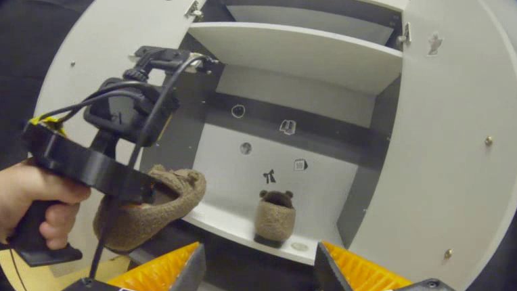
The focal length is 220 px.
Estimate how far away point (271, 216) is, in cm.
35.5
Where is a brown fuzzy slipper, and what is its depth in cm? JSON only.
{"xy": [275, 210], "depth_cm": 35.9}
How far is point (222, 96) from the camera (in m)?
0.664
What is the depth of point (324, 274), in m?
0.116
